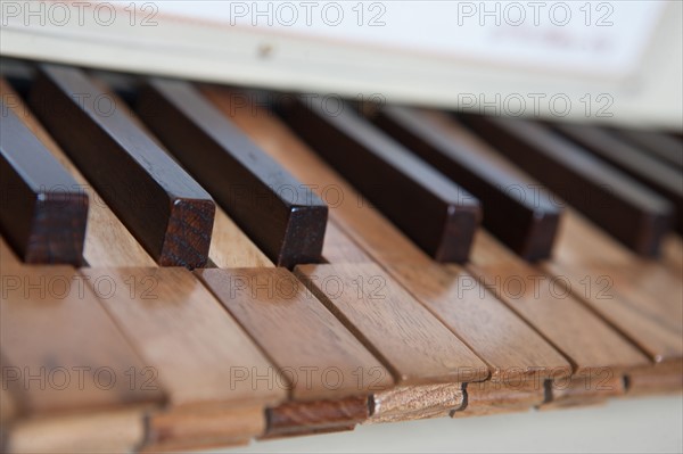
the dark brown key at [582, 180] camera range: 15 in.
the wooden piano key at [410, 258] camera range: 13 in.
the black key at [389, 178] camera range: 13 in.
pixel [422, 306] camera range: 12 in.
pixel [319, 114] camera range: 14 in.
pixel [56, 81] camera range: 13 in.
